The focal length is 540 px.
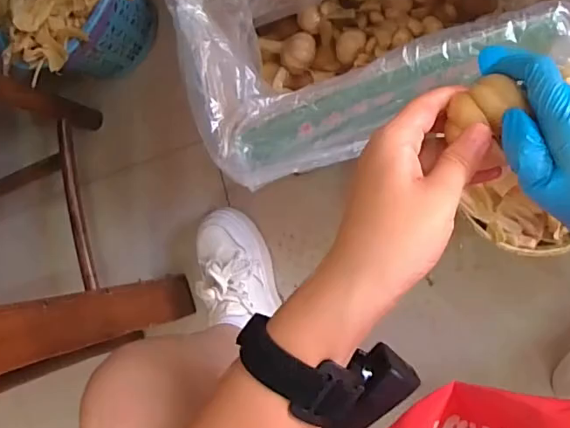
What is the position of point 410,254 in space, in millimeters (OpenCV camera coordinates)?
(59, 19, 248)

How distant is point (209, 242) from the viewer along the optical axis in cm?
79.4

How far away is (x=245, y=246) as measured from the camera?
0.780 metres

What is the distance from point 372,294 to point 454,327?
0.583 metres

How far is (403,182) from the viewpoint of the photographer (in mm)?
254

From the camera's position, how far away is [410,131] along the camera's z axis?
27.2 centimetres

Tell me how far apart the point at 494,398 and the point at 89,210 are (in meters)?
0.738

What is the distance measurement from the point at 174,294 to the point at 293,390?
0.584m

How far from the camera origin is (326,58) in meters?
0.750

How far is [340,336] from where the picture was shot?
25.3cm

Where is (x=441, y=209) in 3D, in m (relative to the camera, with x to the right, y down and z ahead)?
(0.076, -0.002, 0.253)

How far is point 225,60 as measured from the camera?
0.549 meters

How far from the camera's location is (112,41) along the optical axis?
776 mm

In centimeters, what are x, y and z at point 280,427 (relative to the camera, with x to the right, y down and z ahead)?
(-0.8, 10.7, 25.8)

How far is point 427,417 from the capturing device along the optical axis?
0.532m
